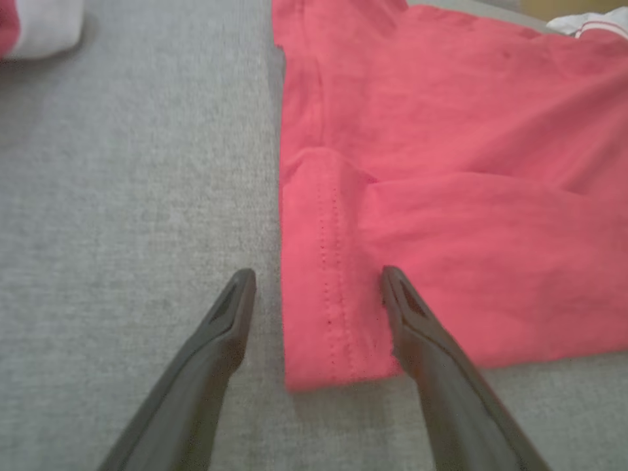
How far is the surface at (362, 253) from where the picture was taken? I need it in millimeters. Tell me briefly. Answer: 111 millimetres from the camera.
camera to the corner hem at (322, 328) distance pls
I need it in millimeters. Tell me briefly. Answer: Maybe 92 millimetres.
Nearer to camera: the surface at (77, 356), or the surface at (386, 248)? Tell me briefly. Answer: the surface at (77, 356)
For this image, determine the depth of the surface at (547, 369). I need it in millimeters. Tell me briefly. Answer: That's 121 millimetres.
how far away is the corner hem at (322, 328) from the surface at (547, 369)
I need it in millimeters. Tell me briefly. Answer: roughly 99 millimetres
Is distance camera to the surface at (64, 416) smaller than 42 millimetres? True or false? Answer: False
Tell me how far into the scene the surface at (318, 65) sits, measured from the camera. I need it in millimeters. Tell me briefly. Answer: Roughly 145 millimetres.
Tell me the distance from the viewpoint to the surface at (44, 282). I need it in millimeters. Tell me briefly. Answer: Depth: 96 millimetres.
